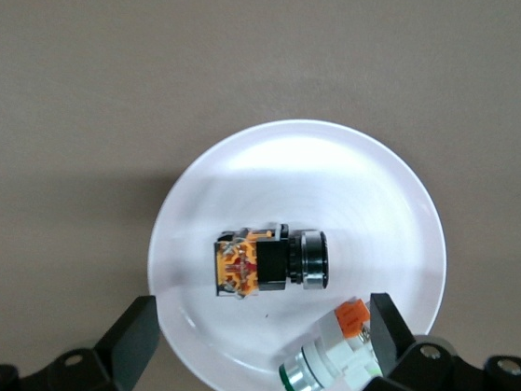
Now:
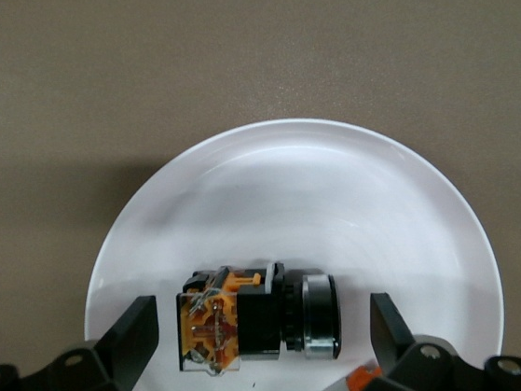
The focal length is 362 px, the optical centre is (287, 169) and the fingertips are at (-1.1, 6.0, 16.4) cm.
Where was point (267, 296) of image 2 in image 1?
[277, 243]
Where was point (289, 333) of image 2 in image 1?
[292, 269]
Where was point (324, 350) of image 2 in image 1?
[317, 281]
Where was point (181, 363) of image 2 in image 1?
[217, 290]
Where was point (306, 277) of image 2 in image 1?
[304, 233]
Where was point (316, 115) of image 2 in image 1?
[310, 116]
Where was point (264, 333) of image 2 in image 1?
[275, 269]
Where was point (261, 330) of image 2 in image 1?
[273, 268]
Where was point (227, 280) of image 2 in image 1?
[248, 235]
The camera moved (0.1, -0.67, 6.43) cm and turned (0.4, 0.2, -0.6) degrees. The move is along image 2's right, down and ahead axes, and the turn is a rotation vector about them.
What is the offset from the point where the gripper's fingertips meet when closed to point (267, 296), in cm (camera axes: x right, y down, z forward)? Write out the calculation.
Match in image 1: (277, 243)
Lens distortion: small
Corrected for the turn = (277, 243) rotated by (-0.4, -0.2, 0.6) degrees = (275, 246)
Shift in y = 246 - 296 = -50 px
Pixels from centre = 246 - 169 = 77 px
Depth = (focal length * move down - pixels from centre * move ahead) / shift = (362 * (-0.67) - 77 * 6.43) / (-50) = (-242.54 - 495.11) / (-50) = -737.65 / (-50) = 14.8 cm
Right of the camera = (x - centre x) * depth / focal length = (267 - 287) * 14.8 / 362 = -0.8 cm
Down from the camera = (y - centre y) * depth / focal length = (296 - 169) * 14.8 / 362 = 5.2 cm
Offset = (right, down, depth) - fingertips = (-0.8, 5.2, 14.8) - (-1.1, 6.0, 16.4) = (0.3, -0.8, -1.6) cm
Between the fingers? yes
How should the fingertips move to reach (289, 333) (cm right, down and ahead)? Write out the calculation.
Match in image 1: (292, 269)
Lens distortion: small
Corrected for the turn = (292, 269) rotated by (-0.4, -0.2, 0.6) degrees = (290, 272)
Shift in y = 272 - 333 = -61 px
Pixels from centre = 272 - 169 = 103 px
Depth = (focal length * move down - pixels from centre * move ahead) / shift = (362 * (-0.67) - 103 * 6.43) / (-61) = (-242.54 - 662.29) / (-61) = -904.83 / (-61) = 14.8 cm
Right of the camera = (x - centre x) * depth / focal length = (289 - 287) * 14.8 / 362 = 0.1 cm
Down from the camera = (y - centre y) * depth / focal length = (333 - 169) * 14.8 / 362 = 6.7 cm
Offset = (right, down, depth) - fingertips = (0.1, 6.7, 14.8) - (-1.1, 6.0, 16.4) = (1.2, 0.7, -1.6) cm
Between the fingers? yes
